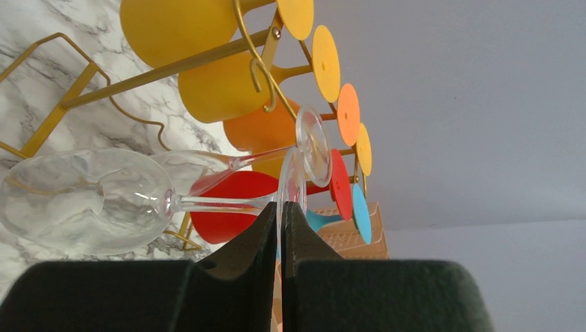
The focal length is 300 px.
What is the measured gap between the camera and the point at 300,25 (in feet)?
0.843

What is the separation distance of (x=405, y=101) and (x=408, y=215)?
525mm

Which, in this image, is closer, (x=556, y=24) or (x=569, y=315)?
(x=556, y=24)

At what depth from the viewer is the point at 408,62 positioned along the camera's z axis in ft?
1.820

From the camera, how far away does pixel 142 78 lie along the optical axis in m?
0.287

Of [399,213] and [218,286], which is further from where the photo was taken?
[399,213]

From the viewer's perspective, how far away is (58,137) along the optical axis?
38.0cm

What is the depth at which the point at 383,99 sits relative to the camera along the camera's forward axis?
0.634 metres

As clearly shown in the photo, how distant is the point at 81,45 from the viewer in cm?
42.3

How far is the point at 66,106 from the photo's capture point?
34.6 cm

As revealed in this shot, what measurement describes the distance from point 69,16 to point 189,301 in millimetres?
541

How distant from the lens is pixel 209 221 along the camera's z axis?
0.330 m

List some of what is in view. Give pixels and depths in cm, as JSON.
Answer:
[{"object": "rack", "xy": [166, 69], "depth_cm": 27.2}]

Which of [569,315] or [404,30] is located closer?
[404,30]

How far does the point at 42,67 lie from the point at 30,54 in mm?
17

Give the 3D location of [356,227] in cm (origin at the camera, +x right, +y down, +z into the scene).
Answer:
(7.1, 6.7, 34.7)

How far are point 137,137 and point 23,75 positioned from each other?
159 millimetres

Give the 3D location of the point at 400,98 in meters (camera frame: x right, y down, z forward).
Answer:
(0.219, -0.149, 0.624)
